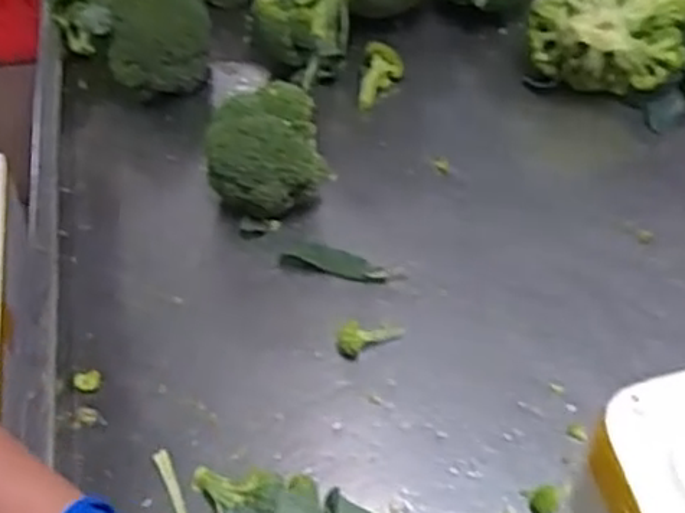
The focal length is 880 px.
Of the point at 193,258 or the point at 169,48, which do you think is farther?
the point at 169,48

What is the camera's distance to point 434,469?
618mm

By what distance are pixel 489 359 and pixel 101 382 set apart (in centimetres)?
29.6

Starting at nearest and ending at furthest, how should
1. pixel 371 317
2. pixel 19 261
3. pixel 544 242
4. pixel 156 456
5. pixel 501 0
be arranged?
pixel 156 456
pixel 371 317
pixel 544 242
pixel 501 0
pixel 19 261

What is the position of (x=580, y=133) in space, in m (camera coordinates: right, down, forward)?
(0.226, -0.117, 0.846)

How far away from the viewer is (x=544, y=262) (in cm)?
75.4

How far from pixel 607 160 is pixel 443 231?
0.18 m

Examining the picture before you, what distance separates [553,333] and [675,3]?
0.34 meters

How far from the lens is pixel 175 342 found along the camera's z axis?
0.68 m

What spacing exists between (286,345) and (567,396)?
0.701 ft

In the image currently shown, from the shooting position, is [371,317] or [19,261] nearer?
[371,317]

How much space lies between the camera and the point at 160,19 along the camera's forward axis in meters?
0.82

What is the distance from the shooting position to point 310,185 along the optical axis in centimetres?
73.8

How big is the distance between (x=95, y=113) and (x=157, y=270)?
0.23 metres

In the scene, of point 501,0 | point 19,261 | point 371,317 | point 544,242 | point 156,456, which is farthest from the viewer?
point 19,261

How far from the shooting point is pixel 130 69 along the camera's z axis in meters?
0.82

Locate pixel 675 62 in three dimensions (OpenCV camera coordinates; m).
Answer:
(0.306, -0.178, 0.823)

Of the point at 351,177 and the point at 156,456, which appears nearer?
the point at 156,456

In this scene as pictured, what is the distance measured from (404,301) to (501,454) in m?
0.15

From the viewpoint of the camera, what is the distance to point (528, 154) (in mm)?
833

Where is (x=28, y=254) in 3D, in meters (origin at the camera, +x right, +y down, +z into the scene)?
(-0.391, -0.003, 1.088)

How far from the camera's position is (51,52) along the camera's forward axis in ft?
2.88

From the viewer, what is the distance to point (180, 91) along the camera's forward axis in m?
0.85
